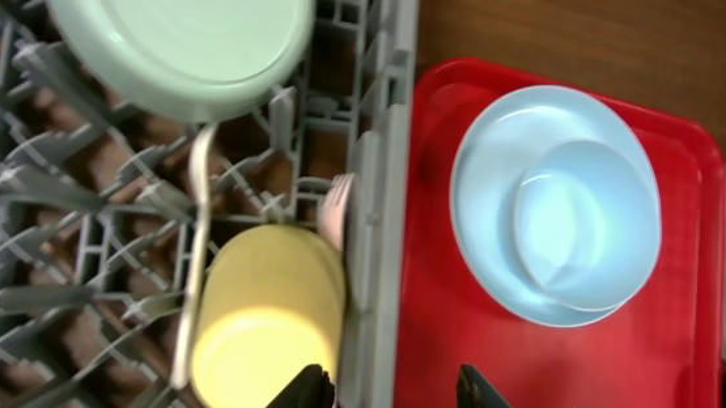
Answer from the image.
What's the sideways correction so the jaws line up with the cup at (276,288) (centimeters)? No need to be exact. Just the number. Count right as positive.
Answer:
-5
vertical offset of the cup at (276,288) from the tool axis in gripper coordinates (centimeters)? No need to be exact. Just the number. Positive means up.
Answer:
-3
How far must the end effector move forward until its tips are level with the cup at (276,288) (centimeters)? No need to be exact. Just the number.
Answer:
8
